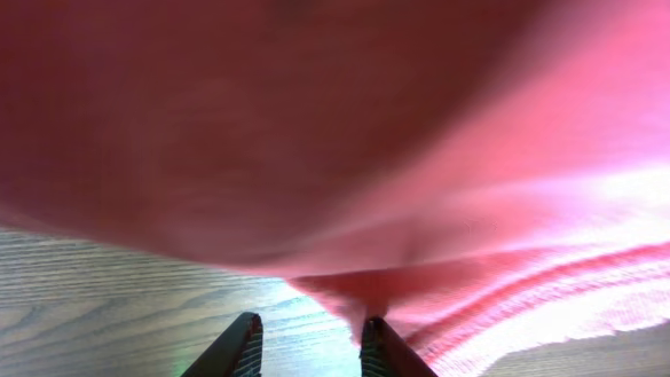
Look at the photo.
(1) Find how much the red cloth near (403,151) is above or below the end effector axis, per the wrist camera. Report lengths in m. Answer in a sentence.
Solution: According to the wrist camera, the red cloth sits relative to the claw's center line at 0.035m up.
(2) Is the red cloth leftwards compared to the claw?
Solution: no
